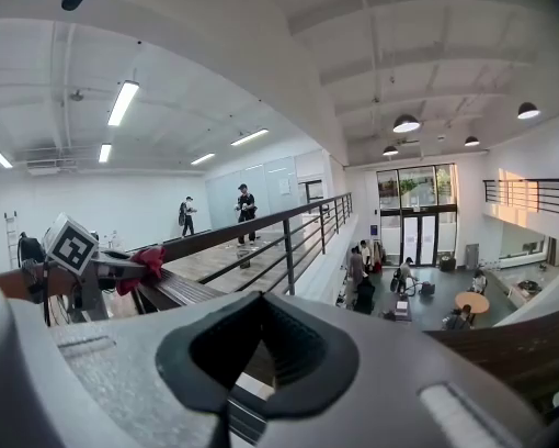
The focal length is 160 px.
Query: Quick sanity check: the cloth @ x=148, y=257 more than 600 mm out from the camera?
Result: No.
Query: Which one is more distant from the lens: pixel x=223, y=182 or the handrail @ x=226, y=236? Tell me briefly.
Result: Between pixel x=223, y=182 and the handrail @ x=226, y=236, the greater distance from the camera belongs to pixel x=223, y=182.
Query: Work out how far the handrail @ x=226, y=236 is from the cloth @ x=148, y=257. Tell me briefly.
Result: The direct distance between the handrail @ x=226, y=236 and the cloth @ x=148, y=257 works out to 62.1 cm.
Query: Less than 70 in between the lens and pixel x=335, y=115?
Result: No.
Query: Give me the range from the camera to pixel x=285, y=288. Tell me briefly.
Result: Seen from the camera, pixel x=285, y=288 lies at a depth of 160.8 cm.
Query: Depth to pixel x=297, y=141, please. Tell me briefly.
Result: From where the picture was taken, pixel x=297, y=141 is about 452.1 cm away.
